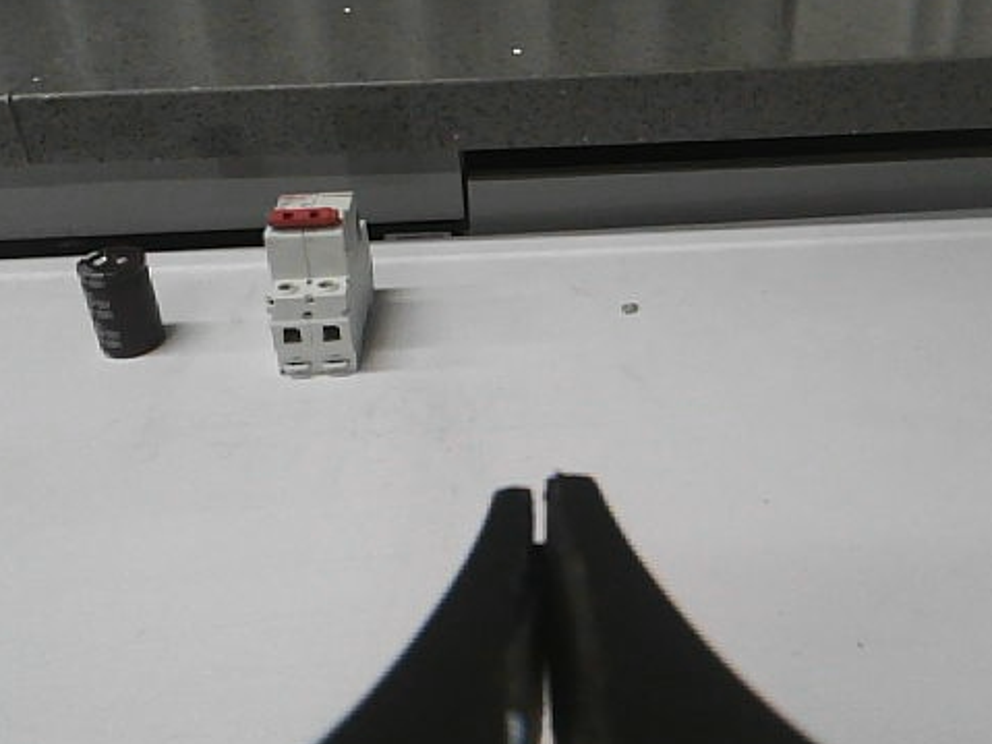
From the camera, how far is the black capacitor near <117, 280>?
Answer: 18.4 inches
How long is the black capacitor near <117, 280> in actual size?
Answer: 2.1 inches
